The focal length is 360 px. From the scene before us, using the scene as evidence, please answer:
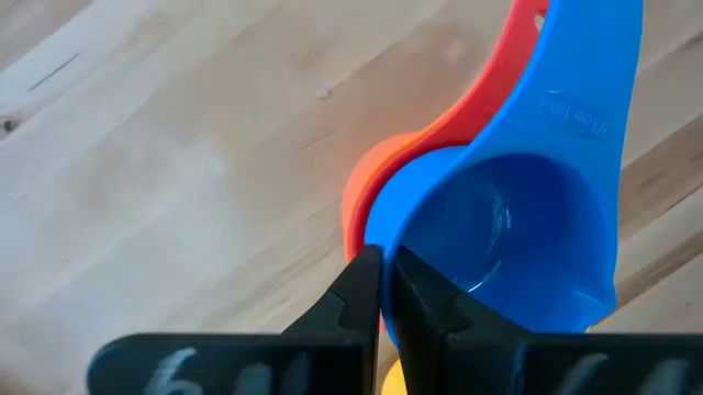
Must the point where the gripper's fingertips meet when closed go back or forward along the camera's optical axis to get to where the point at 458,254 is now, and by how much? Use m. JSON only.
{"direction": "forward", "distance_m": 0.023}

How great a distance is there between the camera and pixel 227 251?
7.38 inches

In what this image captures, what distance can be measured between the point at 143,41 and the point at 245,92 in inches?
1.90

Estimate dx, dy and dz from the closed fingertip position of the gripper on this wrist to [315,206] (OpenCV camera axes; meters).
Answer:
(-0.030, -0.016, 0.078)

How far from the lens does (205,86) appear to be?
0.166m

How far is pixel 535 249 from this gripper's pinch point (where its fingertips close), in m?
0.057

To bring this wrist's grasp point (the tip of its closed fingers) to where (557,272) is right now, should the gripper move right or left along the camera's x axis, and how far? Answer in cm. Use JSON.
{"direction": "right", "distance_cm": 5.9}

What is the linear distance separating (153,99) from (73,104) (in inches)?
1.37

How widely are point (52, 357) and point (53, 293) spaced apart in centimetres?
3.8

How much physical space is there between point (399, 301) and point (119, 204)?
0.511 feet

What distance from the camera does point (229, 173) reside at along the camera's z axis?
17.7cm

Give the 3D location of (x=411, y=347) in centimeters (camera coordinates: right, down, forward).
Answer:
(1.2, 3.2, 7.6)

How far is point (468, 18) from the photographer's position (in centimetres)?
17.5

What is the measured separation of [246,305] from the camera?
0.644ft

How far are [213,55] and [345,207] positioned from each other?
0.096 metres

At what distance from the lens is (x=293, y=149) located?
0.587ft

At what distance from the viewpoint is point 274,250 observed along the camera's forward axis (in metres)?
0.191

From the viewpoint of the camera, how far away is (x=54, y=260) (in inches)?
6.92

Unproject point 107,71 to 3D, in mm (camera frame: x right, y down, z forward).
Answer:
(-111, -58, 158)

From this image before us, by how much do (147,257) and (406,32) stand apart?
17.3cm

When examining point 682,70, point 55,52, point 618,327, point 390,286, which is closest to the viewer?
point 390,286

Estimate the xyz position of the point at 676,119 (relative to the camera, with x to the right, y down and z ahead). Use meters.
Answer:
(0.188, -0.048, 0.205)

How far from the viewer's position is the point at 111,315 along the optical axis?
0.187m

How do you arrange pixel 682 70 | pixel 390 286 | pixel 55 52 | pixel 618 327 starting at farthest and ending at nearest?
pixel 618 327 → pixel 682 70 → pixel 55 52 → pixel 390 286

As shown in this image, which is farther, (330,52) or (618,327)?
(618,327)

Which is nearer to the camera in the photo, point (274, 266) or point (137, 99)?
point (137, 99)

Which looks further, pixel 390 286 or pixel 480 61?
pixel 480 61
